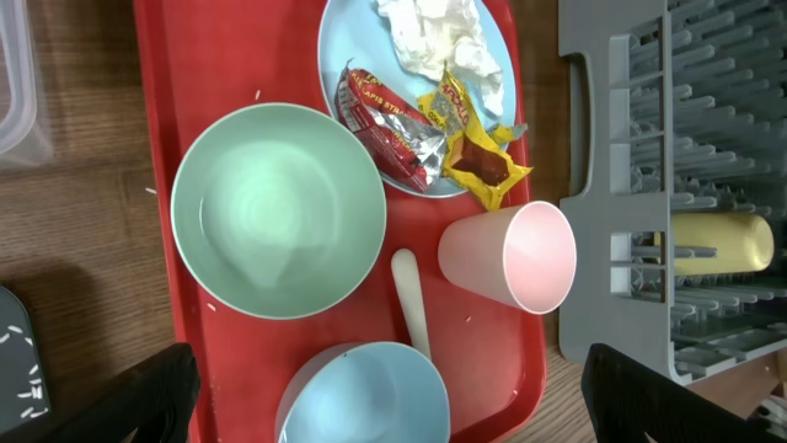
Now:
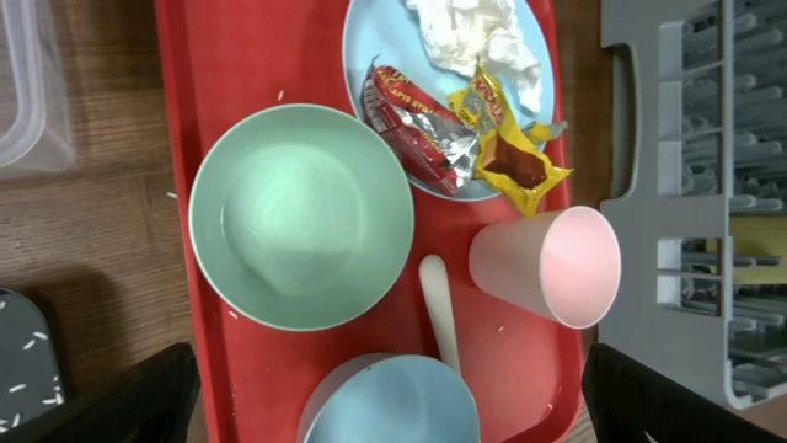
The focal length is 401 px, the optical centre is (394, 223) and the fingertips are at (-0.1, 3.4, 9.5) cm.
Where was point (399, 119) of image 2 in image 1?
[371, 119]
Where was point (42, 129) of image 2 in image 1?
[34, 122]
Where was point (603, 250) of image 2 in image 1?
[560, 241]
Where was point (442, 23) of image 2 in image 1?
[411, 30]
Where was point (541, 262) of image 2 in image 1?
[504, 254]
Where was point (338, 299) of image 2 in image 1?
[314, 290]
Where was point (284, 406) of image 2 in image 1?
[262, 395]
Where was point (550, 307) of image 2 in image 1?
[513, 295]
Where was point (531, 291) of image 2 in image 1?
[496, 281]
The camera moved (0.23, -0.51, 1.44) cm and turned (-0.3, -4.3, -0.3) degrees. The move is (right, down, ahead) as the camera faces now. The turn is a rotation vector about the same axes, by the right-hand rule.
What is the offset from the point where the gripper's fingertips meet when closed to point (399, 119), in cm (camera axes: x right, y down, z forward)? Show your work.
Match in image 1: (371, 119)
Lens distortion: small
With the camera's turn undone = (371, 119) rotated by (0.3, 4.3, 0.3) degrees = (402, 117)
Disparity in x = 402 − 399 = 3 px, too small to triangulate
Estimated depth ≈ 23.4 cm
Right of the camera = (x − centre x) × depth ÷ focal length = (399 − 394) × 23.4 ÷ 401 = 0.3 cm
Down from the camera = (y − centre y) × depth ÷ focal length = (119 − 223) × 23.4 ÷ 401 = -6.1 cm
From the fingertips = (right, down, depth) − fingertips = (0.3, -6.1, 23.4) − (-0.1, 3.4, 9.5) = (0.4, -9.5, 13.9) cm
Between the fingers? no
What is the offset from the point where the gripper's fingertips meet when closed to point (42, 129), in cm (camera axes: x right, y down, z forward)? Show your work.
Match in image 1: (34, 122)
Lens distortion: small
With the camera's turn undone = (34, 122) rotated by (0.3, 4.3, 0.3) degrees = (85, 124)
Disparity in x = 85 − 42 = 43 px
Pixels from centre = 85 − 394 = -309 px
Depth = (focal length × move right − pixels from centre × move ahead) ÷ disparity = (401 × 0.23 − (-309) × 1.44) ÷ 43 = (92.23 − (-444.96)) ÷ 43 = 537.19 ÷ 43 = 12.5 cm
Right of the camera ≈ -11.2 cm
Down from the camera ≈ -3.0 cm
From the fingertips = (right, down, depth) − fingertips = (-11.2, -3.0, 12.5) − (-0.1, 3.4, 9.5) = (-11.1, -6.4, 3.0) cm
Between the fingers? no
